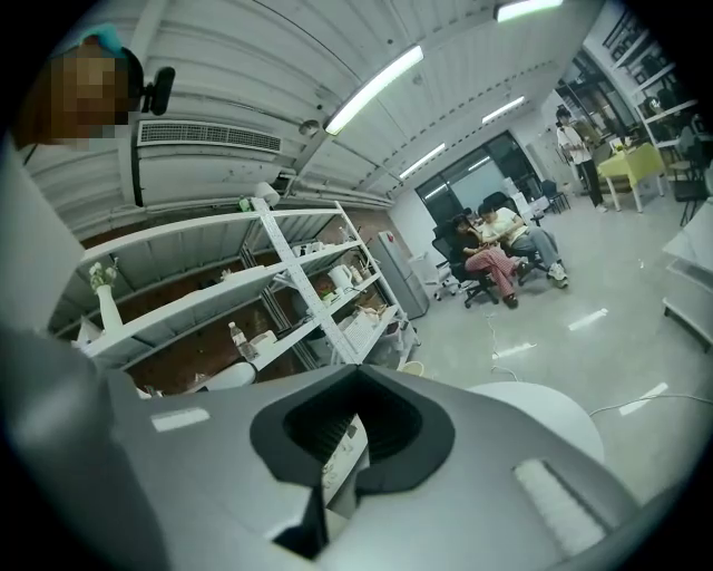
Prompt: Checking: how far is the point at (387, 172) from my camera right now in metres? A rough figure will do.
Response: 3.1 m

Prompt: Distance of the point at (511, 252) relative to the point at (387, 172) in metres? A rough figure will do.
Response: 2.8 m

Prompt: distance from camera to the point at (511, 252) in metres? A rough figure will do.
Response: 1.6 m

Prompt: What distance separates the point at (445, 161) from the camera in metres? A rough figure will do.
Response: 3.7 m

Prompt: Could you tell me how far apart the point at (466, 255) and the point at (509, 326) really are in metres? A rough figure will do.
Response: 1.0 m

Prompt: Report the depth value at the point at (509, 326). I need it in metres. A rough figure will do.
Response: 1.2 m

Prompt: How far apart, point to point, are the point at (217, 180) and the point at (445, 161) in metres? A rough figure will do.
Response: 5.0 m

Prompt: Is the point at (466, 255) in excess of 2.5 m from the lens?
Response: no

